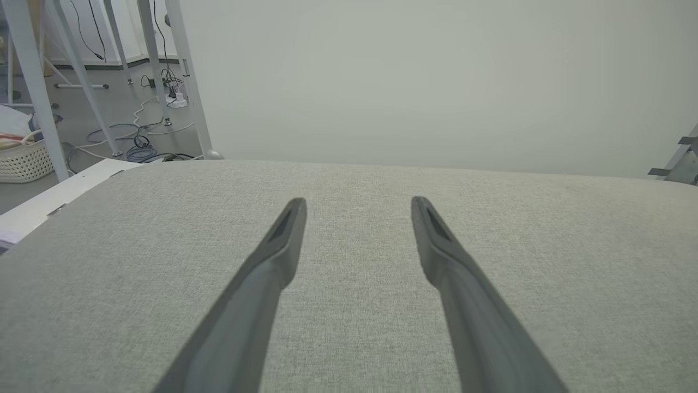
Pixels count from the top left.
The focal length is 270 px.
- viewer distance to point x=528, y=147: 24.3 inches
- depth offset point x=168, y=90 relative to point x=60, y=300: 63.5 inches
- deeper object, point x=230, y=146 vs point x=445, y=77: Point x=230, y=146
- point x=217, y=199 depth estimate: 12.5 inches
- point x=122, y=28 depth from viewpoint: 85.8 inches
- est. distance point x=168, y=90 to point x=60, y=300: 80.9 inches
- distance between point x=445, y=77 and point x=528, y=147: 10.7 inches
